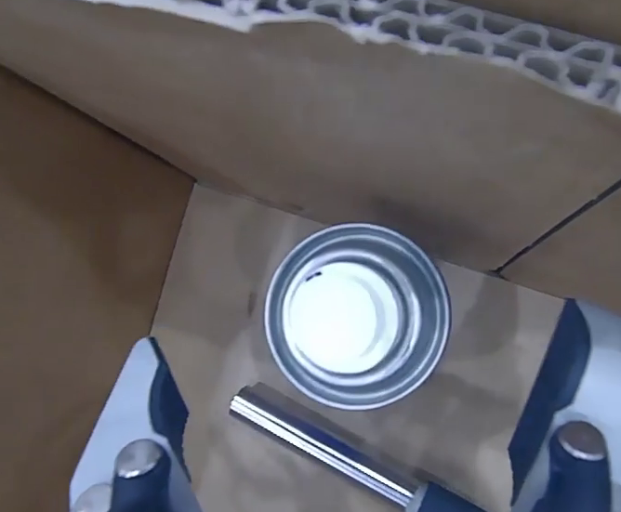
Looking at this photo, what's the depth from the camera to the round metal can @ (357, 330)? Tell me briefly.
9.1 cm.

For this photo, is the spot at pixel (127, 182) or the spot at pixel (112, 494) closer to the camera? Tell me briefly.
The spot at pixel (112, 494) is in front.

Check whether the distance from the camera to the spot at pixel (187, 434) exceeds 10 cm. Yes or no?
Yes.

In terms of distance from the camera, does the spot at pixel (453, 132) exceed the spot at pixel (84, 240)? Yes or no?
No.

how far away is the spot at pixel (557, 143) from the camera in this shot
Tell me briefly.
Close to 5.9 cm.

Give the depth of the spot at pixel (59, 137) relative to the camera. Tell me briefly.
Somewhere near 15.1 cm.

